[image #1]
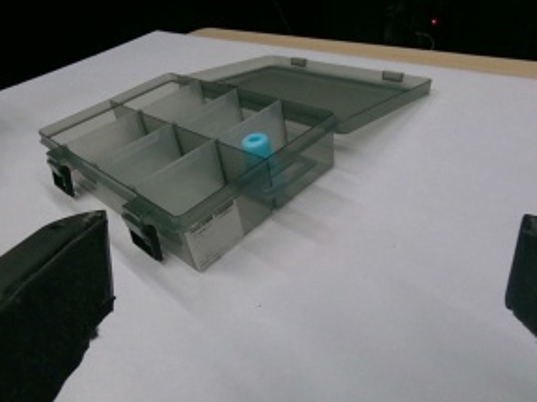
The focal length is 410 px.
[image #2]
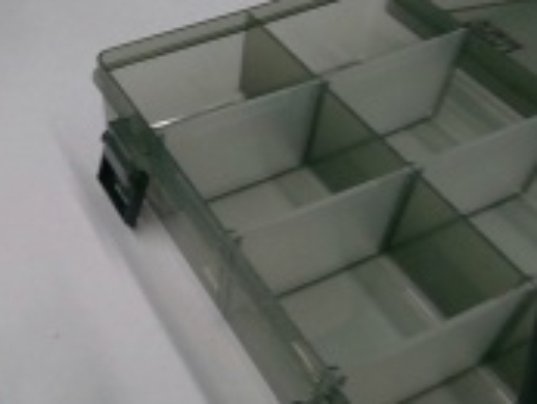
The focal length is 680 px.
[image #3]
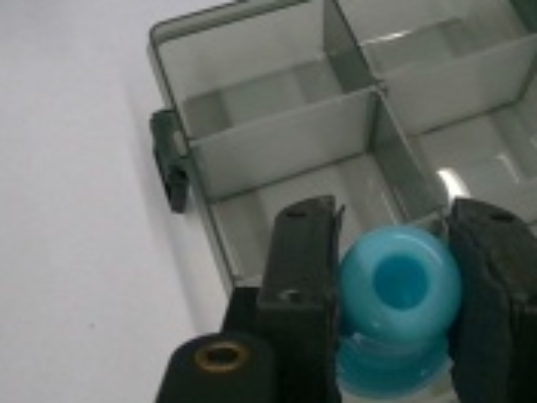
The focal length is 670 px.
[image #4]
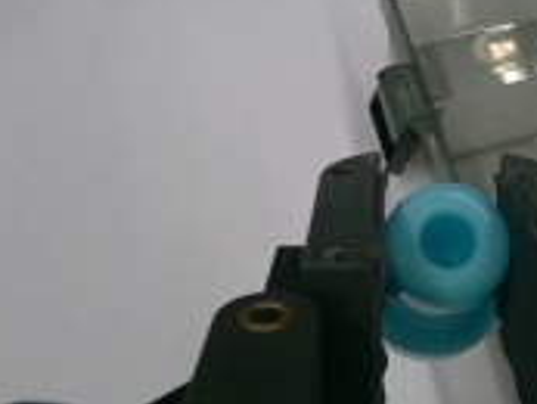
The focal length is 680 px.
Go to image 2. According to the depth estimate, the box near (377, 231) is 23.3 centimeters from the camera.
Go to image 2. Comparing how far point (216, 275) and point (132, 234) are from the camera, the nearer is point (216, 275).
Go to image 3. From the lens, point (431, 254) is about 9.3 centimeters away.
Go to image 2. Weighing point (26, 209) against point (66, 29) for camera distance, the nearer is point (26, 209).
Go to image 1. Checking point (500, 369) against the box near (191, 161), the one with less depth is point (500, 369).
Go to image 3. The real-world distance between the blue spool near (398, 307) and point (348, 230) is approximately 14.3 centimeters.
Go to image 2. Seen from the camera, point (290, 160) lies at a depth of 26.5 centimeters.
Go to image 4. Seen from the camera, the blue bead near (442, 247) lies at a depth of 9.4 centimeters.
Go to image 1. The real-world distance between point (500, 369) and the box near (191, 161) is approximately 19.1 centimeters.
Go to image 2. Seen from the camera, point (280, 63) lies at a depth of 26.2 centimeters.
